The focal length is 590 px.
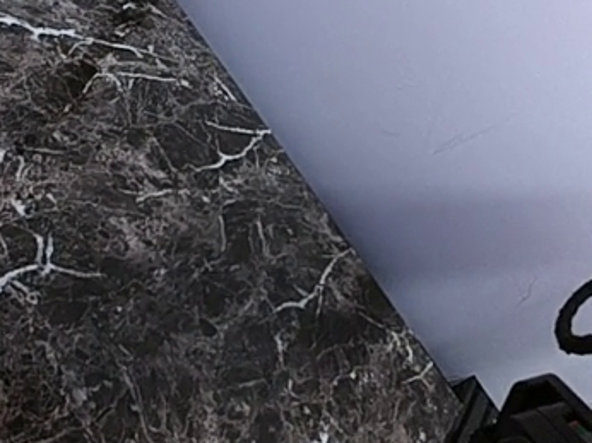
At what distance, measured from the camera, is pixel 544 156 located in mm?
645

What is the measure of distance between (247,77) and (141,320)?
49.5cm

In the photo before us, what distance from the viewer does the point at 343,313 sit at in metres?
0.598

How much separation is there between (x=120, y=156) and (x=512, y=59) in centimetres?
45.3

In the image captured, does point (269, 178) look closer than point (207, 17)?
Yes

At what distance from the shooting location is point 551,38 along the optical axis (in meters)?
0.614

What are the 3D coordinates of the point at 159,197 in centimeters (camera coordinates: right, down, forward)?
(-11.6, -2.0, 49.4)

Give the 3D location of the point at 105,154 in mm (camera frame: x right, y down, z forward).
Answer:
(-160, -56, 472)

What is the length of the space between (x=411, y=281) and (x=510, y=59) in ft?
1.015

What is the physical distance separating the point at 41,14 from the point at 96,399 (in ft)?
1.235

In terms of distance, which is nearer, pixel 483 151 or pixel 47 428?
pixel 47 428

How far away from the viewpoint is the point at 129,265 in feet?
1.391

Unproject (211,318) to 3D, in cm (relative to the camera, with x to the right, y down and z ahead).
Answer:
(-6.6, 7.6, 45.4)

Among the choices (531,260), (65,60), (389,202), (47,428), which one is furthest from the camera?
(389,202)

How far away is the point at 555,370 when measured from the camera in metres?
0.686

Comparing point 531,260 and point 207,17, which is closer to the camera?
point 531,260

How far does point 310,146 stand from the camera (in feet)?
2.584

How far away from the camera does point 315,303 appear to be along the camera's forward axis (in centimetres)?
57.2

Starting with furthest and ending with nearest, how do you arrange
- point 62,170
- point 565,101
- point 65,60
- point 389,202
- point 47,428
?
point 389,202, point 565,101, point 65,60, point 62,170, point 47,428

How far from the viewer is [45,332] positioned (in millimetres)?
337

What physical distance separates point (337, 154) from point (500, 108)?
0.729 ft

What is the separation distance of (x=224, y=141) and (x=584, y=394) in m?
0.542

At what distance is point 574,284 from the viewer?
65.7cm
